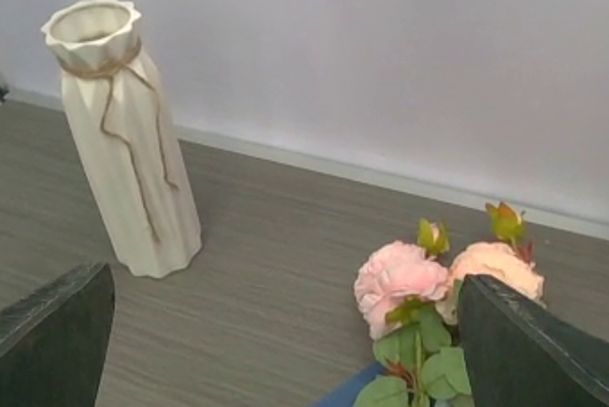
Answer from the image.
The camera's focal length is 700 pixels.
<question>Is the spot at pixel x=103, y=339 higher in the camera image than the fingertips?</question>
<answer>no</answer>
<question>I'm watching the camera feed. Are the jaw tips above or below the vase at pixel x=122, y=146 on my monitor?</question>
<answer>below</answer>
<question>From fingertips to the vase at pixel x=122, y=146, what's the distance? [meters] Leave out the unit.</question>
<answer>0.408</answer>
